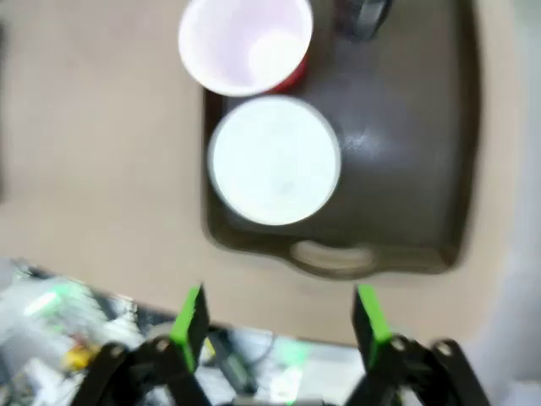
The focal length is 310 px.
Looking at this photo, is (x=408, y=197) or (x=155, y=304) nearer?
(x=408, y=197)

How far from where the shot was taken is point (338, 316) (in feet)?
1.165

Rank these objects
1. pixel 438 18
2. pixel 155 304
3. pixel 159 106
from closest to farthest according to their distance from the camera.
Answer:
pixel 438 18 → pixel 159 106 → pixel 155 304

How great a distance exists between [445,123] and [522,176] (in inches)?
4.61

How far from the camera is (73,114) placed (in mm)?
361

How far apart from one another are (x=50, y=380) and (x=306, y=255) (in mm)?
1105

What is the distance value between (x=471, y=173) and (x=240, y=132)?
0.235 meters

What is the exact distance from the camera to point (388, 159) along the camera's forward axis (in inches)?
11.58

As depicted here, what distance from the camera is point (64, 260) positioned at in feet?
1.467

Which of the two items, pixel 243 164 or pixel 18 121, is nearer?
pixel 243 164

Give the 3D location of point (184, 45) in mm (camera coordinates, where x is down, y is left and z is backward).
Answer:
(-124, 68, -202)

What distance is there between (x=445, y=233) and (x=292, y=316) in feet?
0.686

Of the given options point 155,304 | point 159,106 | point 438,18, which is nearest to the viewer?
point 438,18

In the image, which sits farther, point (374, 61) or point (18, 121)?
point (18, 121)

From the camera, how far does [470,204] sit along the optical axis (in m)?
0.276

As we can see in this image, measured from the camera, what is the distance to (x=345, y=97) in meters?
0.287

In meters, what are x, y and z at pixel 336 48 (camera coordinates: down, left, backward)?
(-0.162, -0.061, -0.276)

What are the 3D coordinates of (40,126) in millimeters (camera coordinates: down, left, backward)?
(-135, 378, -381)

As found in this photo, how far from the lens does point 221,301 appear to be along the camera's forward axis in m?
0.386

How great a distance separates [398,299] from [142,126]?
14.67 inches

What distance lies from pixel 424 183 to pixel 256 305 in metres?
0.247

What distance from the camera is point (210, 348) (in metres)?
0.542

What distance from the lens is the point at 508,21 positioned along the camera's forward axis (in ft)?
0.733
